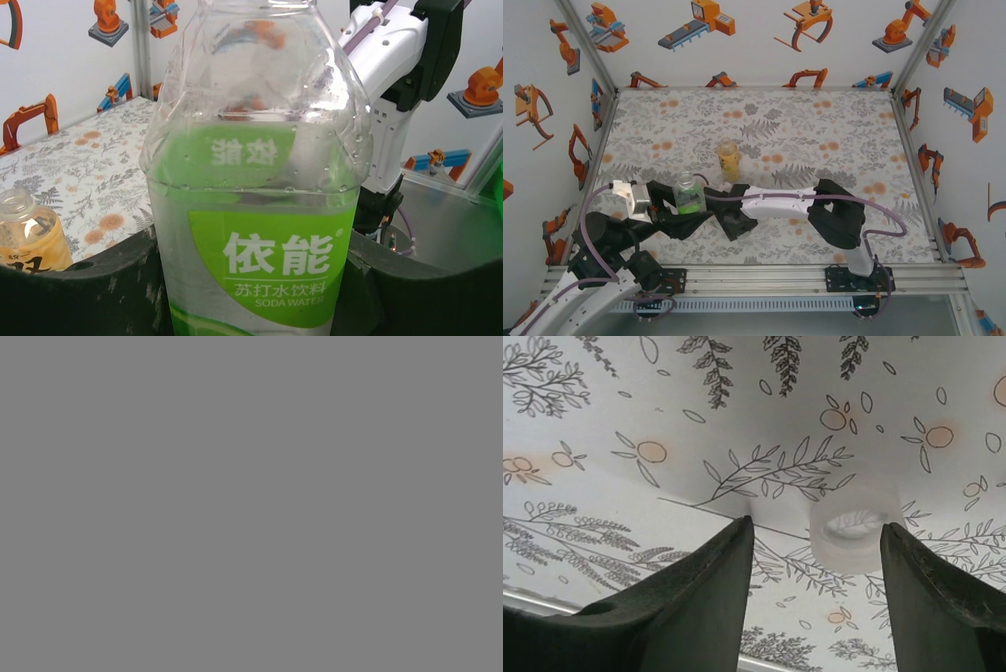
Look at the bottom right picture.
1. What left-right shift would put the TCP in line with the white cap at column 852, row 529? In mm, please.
Estimate: 13 millimetres right.
